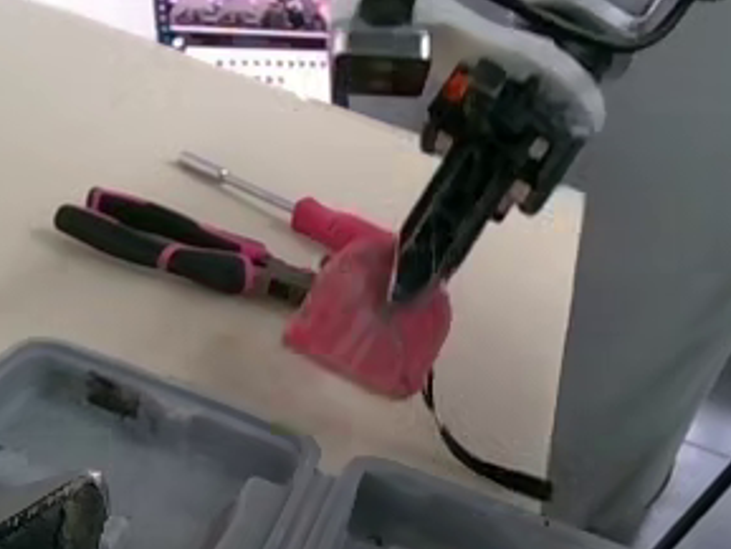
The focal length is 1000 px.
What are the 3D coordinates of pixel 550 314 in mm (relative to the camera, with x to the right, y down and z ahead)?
(101, 23, 547)

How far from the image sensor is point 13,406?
0.333 m

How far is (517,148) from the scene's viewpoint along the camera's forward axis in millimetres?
391

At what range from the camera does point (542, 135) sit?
0.389 metres

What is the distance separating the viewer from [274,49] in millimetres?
1107

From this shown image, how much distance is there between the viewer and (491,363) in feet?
1.562

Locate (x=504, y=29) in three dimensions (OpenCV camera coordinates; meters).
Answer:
(0.052, -0.090, 0.382)

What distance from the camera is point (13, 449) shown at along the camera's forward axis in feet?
1.026

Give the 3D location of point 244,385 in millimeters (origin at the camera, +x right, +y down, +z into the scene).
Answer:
(-49, 45, 400)

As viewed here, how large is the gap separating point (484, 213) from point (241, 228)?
17.7cm

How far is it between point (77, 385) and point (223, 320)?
0.105 m

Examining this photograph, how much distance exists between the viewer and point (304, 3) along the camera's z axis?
1150 mm

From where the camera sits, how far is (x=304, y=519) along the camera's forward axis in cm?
30.6

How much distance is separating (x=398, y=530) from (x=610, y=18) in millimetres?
211

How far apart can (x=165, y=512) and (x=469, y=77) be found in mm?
195

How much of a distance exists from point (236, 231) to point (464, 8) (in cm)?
19.8

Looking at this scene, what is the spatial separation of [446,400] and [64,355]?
16.5 cm

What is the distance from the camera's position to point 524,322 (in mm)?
528
